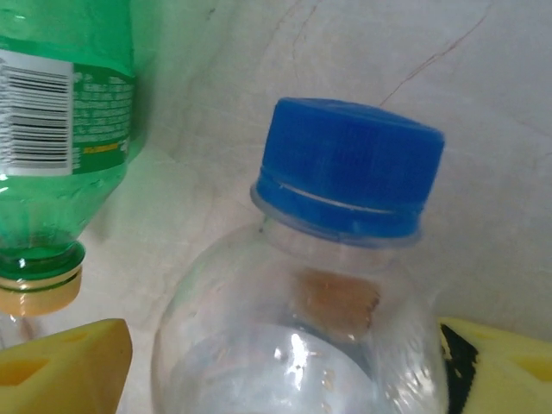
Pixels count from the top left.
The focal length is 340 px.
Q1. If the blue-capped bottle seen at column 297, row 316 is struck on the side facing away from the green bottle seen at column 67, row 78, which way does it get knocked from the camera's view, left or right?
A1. left

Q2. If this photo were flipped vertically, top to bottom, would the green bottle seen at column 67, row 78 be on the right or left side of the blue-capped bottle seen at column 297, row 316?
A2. left

